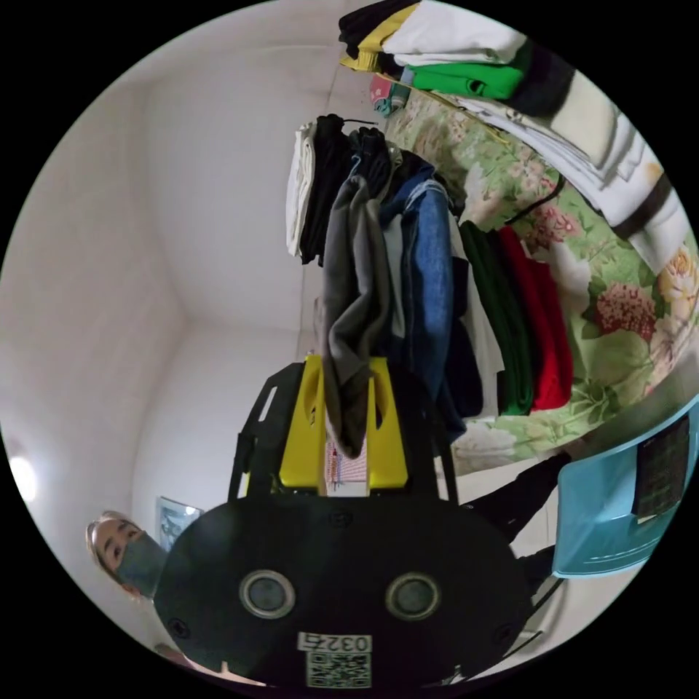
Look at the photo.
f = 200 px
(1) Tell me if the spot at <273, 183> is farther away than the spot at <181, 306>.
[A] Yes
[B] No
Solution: [B]
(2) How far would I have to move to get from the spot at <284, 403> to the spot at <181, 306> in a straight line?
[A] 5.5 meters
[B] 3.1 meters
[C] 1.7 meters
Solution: [B]
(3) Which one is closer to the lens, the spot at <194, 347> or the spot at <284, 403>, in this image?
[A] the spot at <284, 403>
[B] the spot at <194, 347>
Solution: [A]
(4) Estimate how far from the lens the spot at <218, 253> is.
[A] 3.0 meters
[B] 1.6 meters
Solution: [B]
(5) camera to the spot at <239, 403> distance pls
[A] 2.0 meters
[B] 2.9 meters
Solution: [A]
